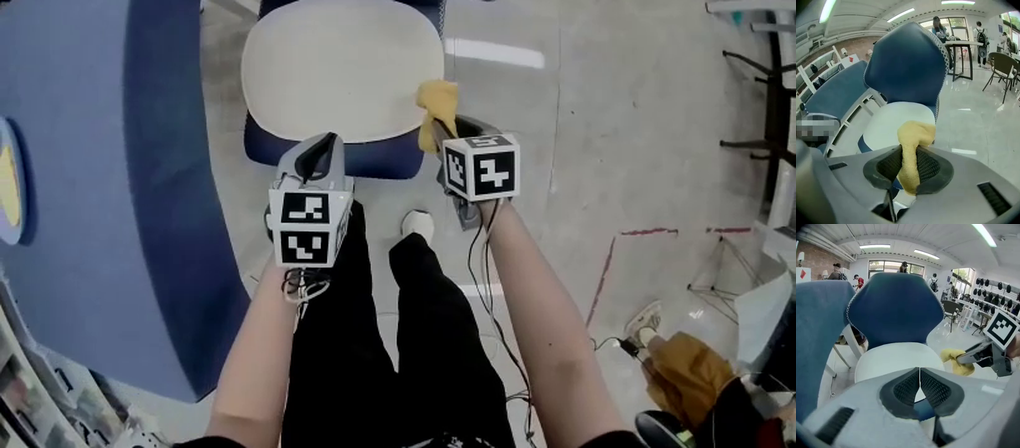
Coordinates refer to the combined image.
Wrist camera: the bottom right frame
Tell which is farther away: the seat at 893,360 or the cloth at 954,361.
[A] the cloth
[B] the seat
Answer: B
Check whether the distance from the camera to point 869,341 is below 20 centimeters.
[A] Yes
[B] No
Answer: B
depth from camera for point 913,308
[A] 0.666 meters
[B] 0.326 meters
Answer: B
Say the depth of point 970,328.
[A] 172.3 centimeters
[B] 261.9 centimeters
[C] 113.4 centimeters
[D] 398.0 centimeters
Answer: A
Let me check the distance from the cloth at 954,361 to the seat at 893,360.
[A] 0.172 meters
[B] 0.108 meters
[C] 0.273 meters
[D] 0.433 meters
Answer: C
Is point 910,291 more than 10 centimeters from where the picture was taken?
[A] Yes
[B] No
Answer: A
